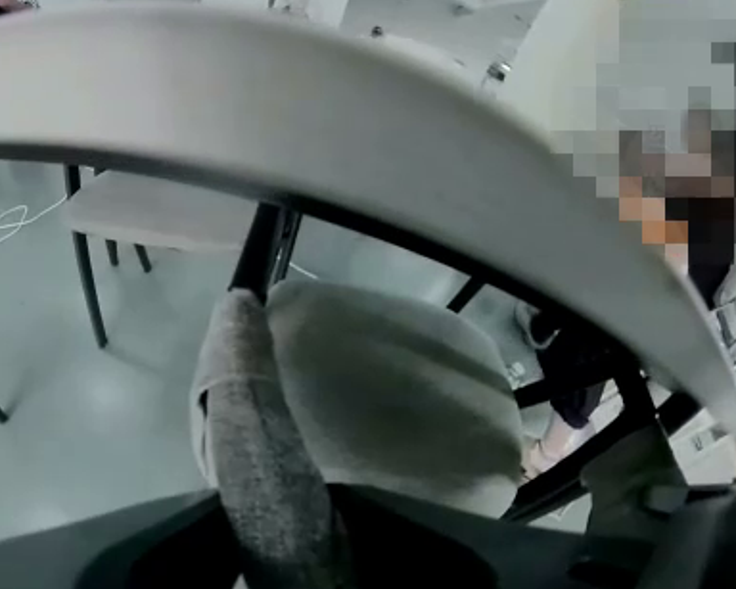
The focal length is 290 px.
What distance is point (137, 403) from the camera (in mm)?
532

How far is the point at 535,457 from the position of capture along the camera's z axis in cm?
92.0

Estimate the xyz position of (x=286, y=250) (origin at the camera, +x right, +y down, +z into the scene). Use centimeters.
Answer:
(-16.4, -9.5, 58.3)

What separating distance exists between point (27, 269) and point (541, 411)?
7.154 feet

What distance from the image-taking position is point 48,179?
3.087ft

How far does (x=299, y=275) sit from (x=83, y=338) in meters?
0.82

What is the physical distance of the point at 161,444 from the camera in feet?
1.65

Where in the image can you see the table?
(250,87)

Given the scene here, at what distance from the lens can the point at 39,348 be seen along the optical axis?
18.44 inches

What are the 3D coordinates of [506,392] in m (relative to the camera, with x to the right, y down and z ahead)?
(0.227, 0.146, 0.444)

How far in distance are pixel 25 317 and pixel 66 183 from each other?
546mm

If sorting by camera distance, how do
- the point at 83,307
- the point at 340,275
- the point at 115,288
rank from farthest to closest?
the point at 340,275, the point at 115,288, the point at 83,307

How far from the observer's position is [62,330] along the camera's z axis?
21.24 inches

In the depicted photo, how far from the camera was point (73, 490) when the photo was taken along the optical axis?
322 millimetres

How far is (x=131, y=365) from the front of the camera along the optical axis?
1.931 feet

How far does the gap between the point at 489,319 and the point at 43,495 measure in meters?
1.93

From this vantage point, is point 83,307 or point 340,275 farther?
point 340,275

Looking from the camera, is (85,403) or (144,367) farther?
(144,367)
